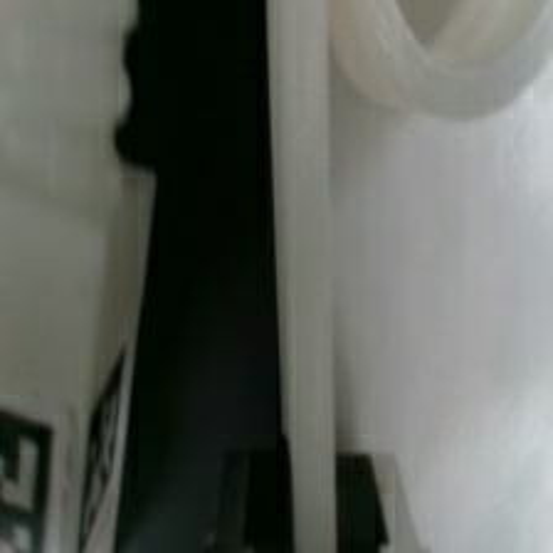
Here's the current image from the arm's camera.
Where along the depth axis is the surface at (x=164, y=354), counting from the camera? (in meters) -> about 0.097m
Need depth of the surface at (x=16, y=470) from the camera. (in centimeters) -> about 6.9cm
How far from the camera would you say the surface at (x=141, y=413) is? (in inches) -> about 3.9in
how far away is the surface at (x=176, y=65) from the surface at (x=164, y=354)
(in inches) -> about 1.5in
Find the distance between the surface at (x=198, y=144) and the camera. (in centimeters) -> about 9.0cm
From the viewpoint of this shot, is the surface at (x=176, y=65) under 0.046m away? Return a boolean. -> false
